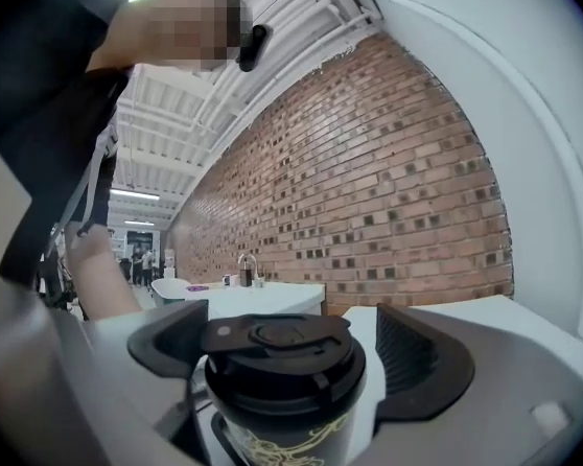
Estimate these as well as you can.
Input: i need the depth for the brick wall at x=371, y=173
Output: It's roughly 67.8 centimetres from the lens.
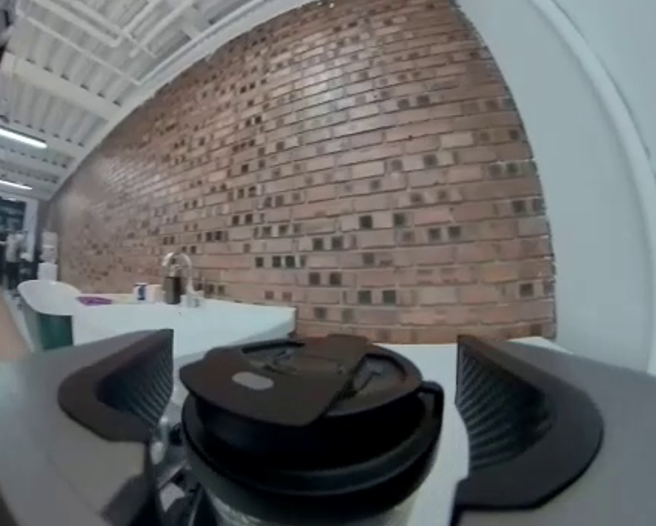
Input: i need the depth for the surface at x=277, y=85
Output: It's roughly 89.3 centimetres from the lens.
